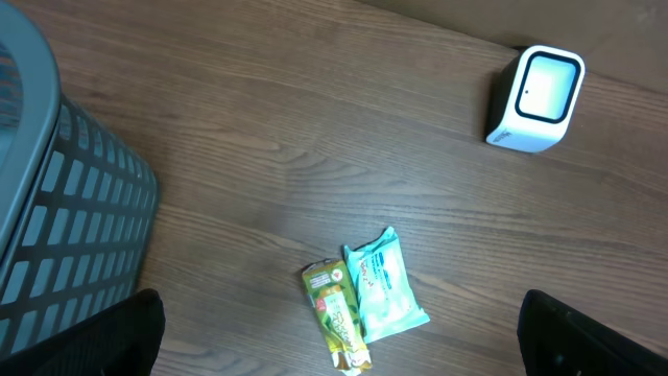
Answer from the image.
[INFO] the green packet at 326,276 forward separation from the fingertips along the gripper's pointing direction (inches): 10.1
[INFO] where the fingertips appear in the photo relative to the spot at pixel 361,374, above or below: above
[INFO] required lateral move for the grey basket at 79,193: left
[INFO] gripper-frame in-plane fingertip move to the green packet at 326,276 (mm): left 12, then down 206
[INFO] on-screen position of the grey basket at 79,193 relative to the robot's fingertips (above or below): above
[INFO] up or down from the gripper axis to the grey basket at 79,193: down
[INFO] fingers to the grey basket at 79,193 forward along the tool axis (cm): 15.5
